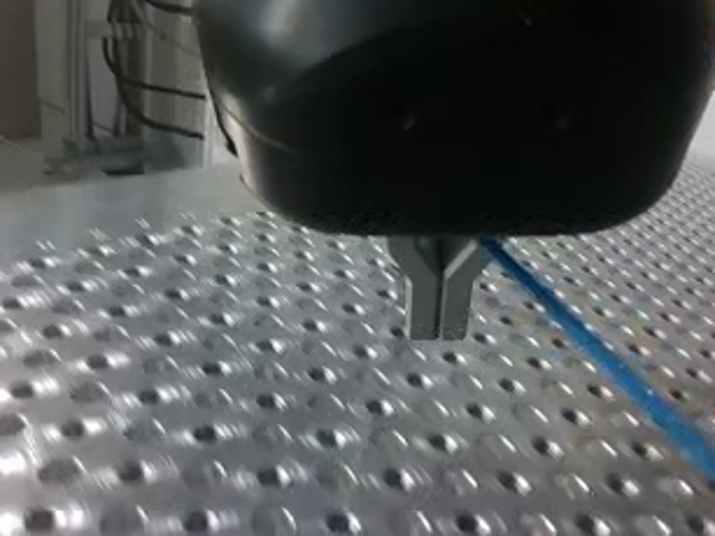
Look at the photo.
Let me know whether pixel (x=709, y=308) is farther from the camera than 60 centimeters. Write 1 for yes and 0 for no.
0

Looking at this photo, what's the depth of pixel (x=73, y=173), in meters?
approximately 1.893 meters

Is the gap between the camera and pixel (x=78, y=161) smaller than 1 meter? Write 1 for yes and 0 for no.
0

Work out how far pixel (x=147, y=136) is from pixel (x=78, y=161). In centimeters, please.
approximately 23.1 centimeters

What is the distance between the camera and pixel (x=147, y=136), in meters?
approximately 2.050 meters

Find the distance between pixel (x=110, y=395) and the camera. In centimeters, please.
approximately 17.2 centimeters

